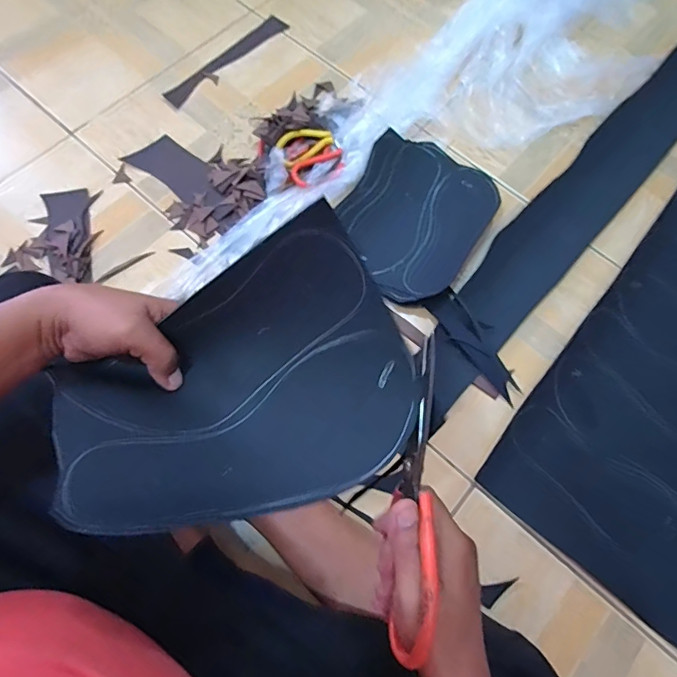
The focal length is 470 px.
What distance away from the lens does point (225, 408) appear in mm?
347

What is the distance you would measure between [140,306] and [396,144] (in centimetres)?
53.6

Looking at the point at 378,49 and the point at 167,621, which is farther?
the point at 378,49

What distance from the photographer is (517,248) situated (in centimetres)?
68.7

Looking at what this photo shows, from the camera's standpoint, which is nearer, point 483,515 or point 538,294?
point 483,515

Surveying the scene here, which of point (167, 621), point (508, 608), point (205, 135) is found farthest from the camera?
point (205, 135)

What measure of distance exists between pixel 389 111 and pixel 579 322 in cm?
43.3

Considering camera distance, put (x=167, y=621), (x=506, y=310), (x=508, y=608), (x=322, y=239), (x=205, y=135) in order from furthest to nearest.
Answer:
(x=205, y=135) → (x=506, y=310) → (x=508, y=608) → (x=167, y=621) → (x=322, y=239)

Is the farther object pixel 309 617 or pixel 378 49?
pixel 378 49

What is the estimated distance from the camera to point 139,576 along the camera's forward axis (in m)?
0.44

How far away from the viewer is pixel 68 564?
42.3 cm

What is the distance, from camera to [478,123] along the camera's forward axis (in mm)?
775

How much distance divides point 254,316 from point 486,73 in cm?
71.2

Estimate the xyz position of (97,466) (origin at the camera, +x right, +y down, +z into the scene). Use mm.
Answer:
(-146, 78, 284)

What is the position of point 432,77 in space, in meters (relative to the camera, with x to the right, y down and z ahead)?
(0.152, -0.422, 0.760)

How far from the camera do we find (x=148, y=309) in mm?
341

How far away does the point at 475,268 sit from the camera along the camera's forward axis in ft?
2.24

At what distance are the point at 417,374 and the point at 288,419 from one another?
0.326 feet

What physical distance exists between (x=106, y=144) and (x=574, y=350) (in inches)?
29.71

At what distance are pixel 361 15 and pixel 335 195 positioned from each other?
43.1 cm

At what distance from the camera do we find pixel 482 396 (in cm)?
61.8

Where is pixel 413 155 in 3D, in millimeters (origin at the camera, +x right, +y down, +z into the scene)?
(117, -286, 732)

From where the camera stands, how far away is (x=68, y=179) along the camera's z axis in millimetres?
700
